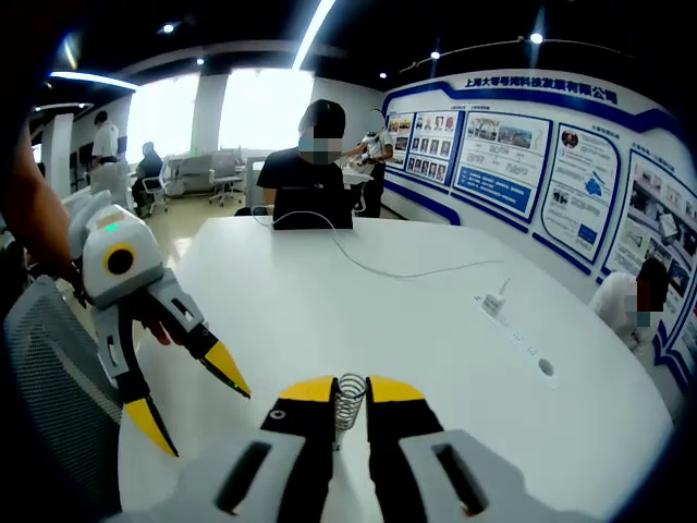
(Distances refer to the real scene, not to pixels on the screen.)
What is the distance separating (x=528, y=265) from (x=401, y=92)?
13.595 ft

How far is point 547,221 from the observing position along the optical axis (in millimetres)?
1467

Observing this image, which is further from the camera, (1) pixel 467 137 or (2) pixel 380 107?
(2) pixel 380 107

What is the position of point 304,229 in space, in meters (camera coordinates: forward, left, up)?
(0.605, 0.129, 0.107)

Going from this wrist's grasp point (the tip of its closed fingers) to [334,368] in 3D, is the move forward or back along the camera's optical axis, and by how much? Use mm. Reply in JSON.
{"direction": "forward", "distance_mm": 119}

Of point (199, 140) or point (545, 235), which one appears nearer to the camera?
point (545, 235)

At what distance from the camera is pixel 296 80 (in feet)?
10.28

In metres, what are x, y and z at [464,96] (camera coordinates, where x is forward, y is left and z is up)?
(2.044, -1.431, 2.203)

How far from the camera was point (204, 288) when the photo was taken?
1.059ft

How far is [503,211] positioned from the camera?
1934 mm

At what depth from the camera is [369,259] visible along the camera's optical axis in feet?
1.65

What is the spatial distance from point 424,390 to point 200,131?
4.87 metres

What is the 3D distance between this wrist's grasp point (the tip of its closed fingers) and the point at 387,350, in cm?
16.8

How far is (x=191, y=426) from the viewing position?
0.14 m

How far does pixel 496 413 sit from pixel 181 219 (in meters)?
3.62

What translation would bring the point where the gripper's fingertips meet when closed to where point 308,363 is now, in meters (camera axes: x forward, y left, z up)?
(0.121, 0.054, -0.047)

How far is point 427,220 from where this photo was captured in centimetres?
315.3

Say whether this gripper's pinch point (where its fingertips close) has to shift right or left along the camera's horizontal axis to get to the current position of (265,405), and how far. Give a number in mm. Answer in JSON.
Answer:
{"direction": "left", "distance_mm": 90}

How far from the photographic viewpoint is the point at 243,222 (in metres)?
0.59

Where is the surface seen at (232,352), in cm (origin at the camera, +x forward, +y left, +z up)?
(23.4, 14.2, -9.9)

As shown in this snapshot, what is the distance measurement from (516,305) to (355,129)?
4.67 metres

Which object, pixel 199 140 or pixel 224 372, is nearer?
pixel 224 372

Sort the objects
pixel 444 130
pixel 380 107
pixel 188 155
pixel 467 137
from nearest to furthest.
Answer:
pixel 467 137 < pixel 444 130 < pixel 188 155 < pixel 380 107

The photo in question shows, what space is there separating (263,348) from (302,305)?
3.88 inches

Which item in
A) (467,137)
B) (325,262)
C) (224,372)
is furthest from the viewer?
(467,137)

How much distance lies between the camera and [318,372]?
237mm

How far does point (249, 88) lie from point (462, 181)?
3.96 m
